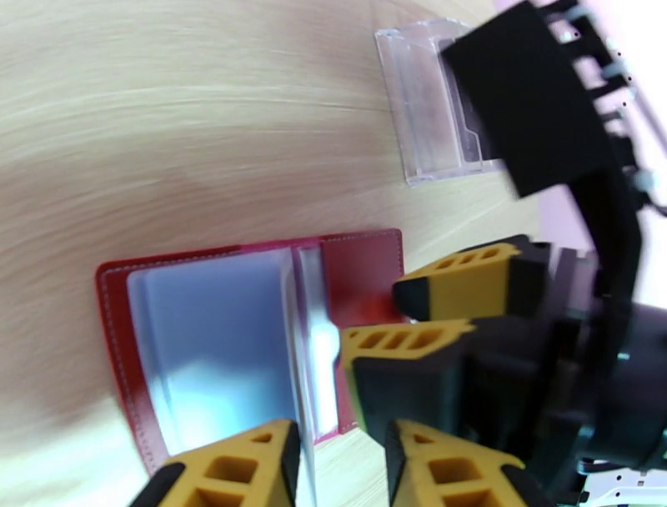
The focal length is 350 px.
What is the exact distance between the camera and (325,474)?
0.559 feet

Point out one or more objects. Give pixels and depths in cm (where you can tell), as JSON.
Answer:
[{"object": "clear plastic case", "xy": [433, 125]}, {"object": "card holder", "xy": [366, 267], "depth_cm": 18.1}]

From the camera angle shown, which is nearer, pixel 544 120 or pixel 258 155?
pixel 544 120

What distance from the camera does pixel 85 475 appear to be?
3.30 inches

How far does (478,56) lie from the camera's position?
6.3cm

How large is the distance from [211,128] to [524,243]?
13.6 cm

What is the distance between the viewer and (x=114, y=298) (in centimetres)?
9.9

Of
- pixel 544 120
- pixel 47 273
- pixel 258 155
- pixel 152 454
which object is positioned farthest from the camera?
pixel 258 155

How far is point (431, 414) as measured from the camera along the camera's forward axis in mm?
87

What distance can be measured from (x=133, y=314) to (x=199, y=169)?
0.058 metres

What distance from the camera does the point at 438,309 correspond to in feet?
0.504

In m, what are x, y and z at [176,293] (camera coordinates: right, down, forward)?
(-0.057, 0.012, 0.116)

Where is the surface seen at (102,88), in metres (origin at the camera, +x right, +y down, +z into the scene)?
(-0.083, -0.061, 0.090)

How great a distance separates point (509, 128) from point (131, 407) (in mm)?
143

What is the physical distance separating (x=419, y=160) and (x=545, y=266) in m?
0.129

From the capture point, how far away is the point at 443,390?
3.20 inches

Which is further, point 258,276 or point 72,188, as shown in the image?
point 258,276

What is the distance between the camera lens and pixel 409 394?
90 mm
